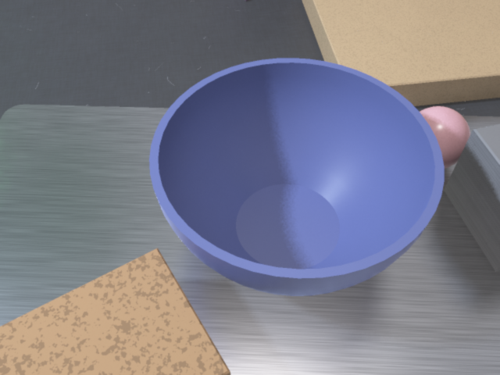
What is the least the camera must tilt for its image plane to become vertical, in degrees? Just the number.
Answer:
52
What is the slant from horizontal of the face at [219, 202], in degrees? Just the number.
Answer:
47
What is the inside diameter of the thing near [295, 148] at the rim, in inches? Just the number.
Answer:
4.8
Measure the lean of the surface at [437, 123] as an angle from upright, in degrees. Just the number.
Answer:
68
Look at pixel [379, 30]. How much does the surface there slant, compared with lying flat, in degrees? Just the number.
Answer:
0
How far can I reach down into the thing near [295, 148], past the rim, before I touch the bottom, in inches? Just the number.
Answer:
2.4
